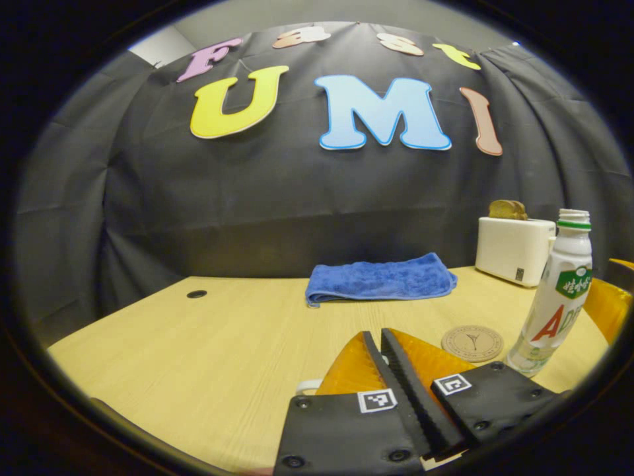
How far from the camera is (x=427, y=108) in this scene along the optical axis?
479 mm

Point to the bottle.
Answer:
[559, 297]

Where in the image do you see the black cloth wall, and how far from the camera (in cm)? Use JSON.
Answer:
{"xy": [296, 198], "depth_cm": 56.2}

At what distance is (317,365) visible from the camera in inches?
8.92

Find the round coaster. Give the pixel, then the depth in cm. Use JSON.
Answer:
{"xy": [472, 343], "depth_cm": 19.0}

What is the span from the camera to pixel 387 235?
56.1 cm

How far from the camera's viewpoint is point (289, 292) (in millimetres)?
514

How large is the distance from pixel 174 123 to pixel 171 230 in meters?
0.456

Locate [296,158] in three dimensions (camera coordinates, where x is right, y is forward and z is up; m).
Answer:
(-0.059, 0.547, 0.251)

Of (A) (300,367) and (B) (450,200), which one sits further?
(B) (450,200)

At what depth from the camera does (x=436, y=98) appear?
1.544ft

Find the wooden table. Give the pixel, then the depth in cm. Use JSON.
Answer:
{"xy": [198, 344], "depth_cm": 26.0}

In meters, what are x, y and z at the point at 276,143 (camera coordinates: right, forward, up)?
(-0.120, 0.544, 0.312)

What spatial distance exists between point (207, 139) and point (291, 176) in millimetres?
330

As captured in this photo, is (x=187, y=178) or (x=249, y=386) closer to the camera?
(x=249, y=386)

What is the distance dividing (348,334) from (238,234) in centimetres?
45.0

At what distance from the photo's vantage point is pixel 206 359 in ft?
0.737

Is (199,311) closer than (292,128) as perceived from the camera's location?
Yes

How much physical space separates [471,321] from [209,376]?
1.336 feet

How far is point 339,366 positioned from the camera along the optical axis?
0.294 ft

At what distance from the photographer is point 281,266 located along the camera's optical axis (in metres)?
0.616
